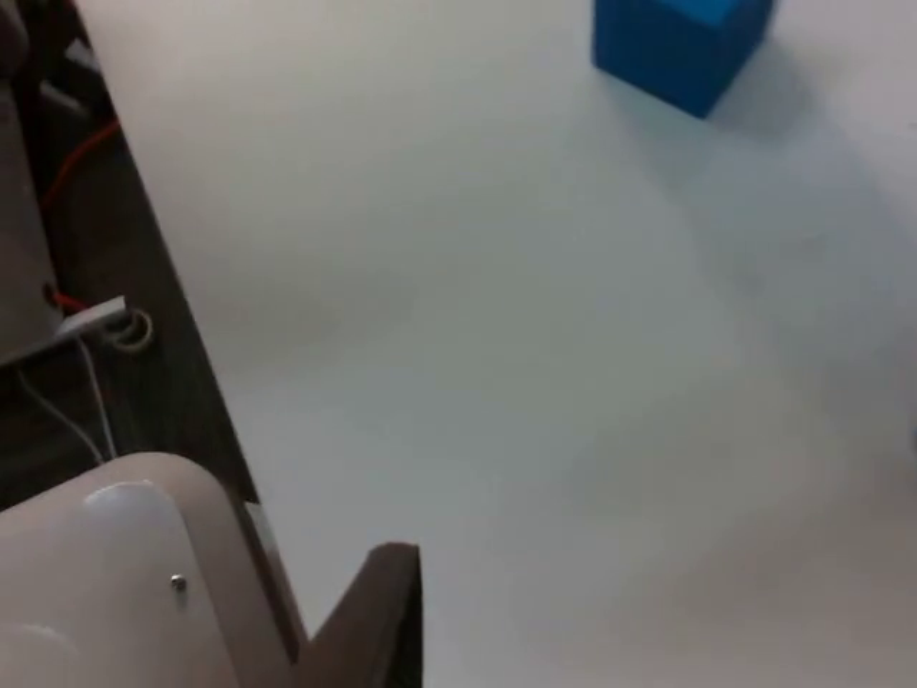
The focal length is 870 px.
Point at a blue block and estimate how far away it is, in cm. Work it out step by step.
Pixel: (679, 50)
Edges: (593, 58), (747, 58)
Apparent size = 747 - 593 = 154 px
Real size: about 5.7 cm
Depth = focal length * real size / apparent size = 870 * 5.7 / 154 = 32.2 cm
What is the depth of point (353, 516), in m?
0.293
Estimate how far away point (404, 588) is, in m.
0.102
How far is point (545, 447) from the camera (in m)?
0.295
